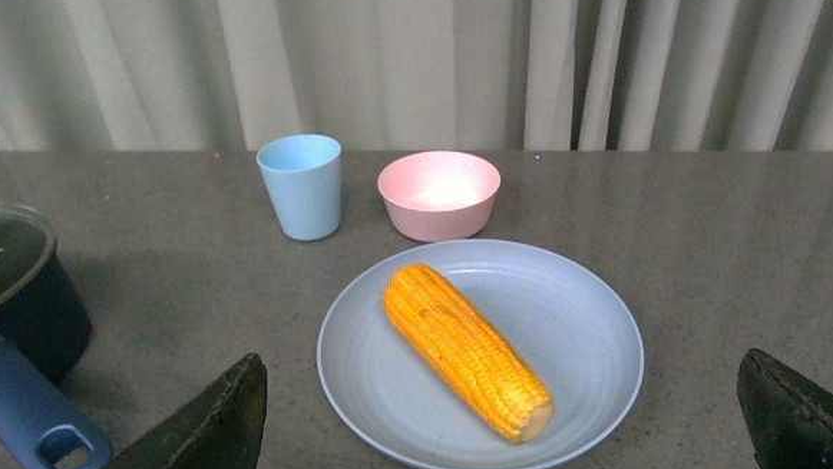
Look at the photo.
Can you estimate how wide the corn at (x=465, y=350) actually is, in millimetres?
49 mm
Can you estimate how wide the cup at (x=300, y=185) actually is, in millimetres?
65 mm
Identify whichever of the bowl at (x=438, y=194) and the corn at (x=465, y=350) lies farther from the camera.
The bowl
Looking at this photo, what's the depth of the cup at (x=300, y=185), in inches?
19.9 in
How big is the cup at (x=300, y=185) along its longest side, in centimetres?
10.2 cm
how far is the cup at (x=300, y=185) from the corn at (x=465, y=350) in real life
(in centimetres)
23.2 cm
